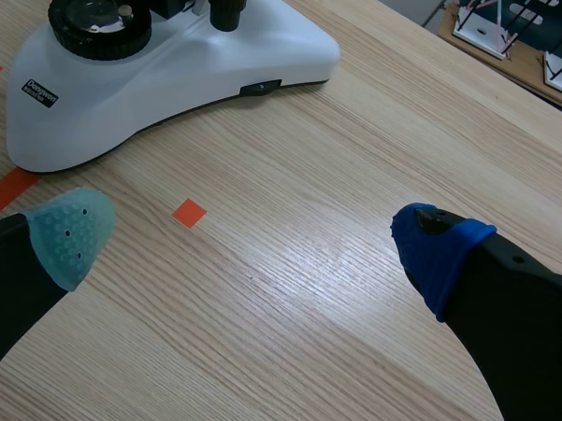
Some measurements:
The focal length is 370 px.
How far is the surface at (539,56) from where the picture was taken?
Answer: 106.8 centimeters
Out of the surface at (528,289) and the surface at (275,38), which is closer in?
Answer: the surface at (528,289)
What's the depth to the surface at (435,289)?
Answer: 9.8 centimeters
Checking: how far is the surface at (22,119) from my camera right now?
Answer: 23.9 centimeters
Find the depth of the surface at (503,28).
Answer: 107.7 centimeters
